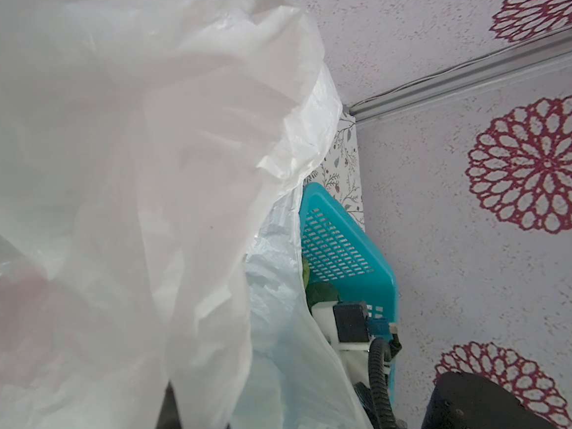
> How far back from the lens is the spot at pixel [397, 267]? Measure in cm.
Roughly 78.4 centimetres
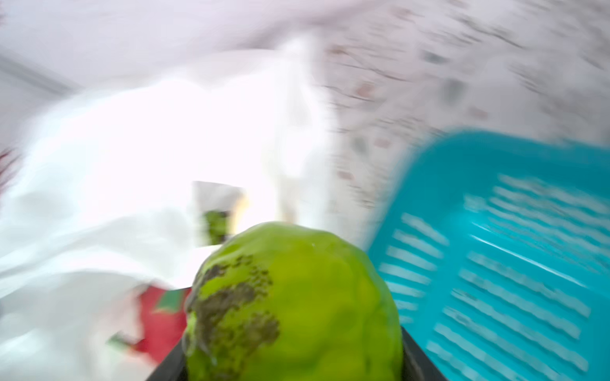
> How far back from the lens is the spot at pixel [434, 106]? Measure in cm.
Roughly 27.5 centimetres
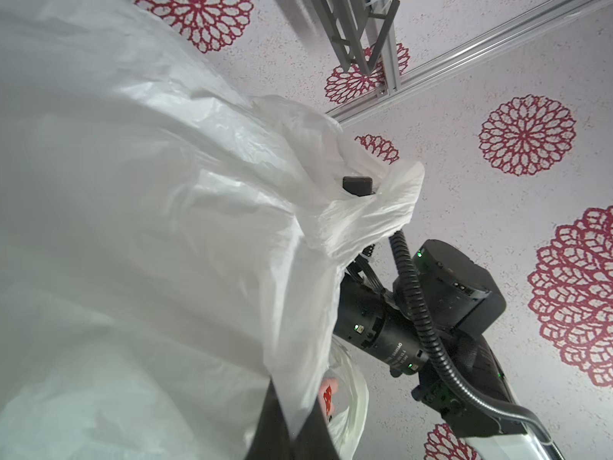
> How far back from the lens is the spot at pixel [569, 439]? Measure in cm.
Roughly 57.3 centimetres
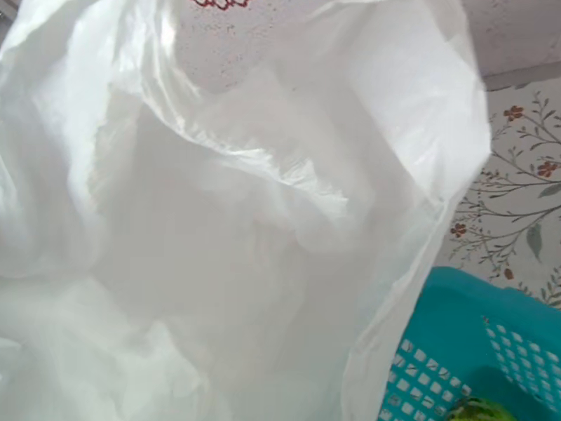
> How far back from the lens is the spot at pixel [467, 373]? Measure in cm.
Roughly 33.4 centimetres
